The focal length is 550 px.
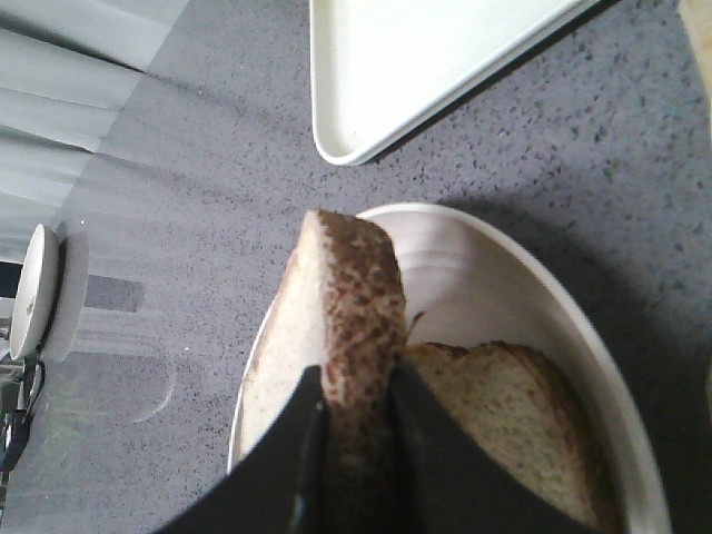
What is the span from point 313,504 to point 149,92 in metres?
0.628

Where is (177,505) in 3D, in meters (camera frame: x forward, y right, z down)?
(0.348, -0.110, 0.158)

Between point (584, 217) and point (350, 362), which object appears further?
point (584, 217)

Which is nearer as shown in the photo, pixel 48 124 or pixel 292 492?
pixel 292 492

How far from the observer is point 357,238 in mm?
121

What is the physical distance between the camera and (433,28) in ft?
0.785

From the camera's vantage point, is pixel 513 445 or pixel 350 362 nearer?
pixel 350 362

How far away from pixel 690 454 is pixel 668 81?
9.9 centimetres

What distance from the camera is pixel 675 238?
14.4cm

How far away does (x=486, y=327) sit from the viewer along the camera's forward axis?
0.181 meters

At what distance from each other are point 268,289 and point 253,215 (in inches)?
2.38

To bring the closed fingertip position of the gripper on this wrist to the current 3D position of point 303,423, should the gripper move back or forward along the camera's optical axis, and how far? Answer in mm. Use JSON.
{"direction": "back", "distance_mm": 29}

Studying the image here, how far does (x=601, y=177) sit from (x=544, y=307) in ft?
0.153

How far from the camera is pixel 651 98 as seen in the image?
158 mm

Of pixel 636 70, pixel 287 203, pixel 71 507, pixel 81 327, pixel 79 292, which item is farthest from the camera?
pixel 79 292

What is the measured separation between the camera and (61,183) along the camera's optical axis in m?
0.887

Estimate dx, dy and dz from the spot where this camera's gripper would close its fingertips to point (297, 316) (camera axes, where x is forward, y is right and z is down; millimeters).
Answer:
(23, -17, -16)

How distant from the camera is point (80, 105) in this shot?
0.701 meters

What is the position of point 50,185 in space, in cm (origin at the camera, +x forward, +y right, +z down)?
(89.2, -48.8, -11.1)

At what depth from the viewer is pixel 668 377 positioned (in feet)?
0.457

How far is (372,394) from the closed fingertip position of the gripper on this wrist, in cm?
1.8

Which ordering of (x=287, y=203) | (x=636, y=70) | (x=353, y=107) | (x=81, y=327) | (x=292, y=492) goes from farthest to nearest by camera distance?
1. (x=81, y=327)
2. (x=287, y=203)
3. (x=353, y=107)
4. (x=636, y=70)
5. (x=292, y=492)

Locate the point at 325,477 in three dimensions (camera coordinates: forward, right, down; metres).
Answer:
(0.089, -0.004, 0.036)

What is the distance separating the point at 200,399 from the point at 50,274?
58.1cm

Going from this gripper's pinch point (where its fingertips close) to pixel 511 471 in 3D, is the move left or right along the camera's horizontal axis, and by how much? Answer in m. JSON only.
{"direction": "right", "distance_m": 0.039}

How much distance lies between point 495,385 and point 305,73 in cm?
24.1

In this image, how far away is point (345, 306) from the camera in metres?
0.108
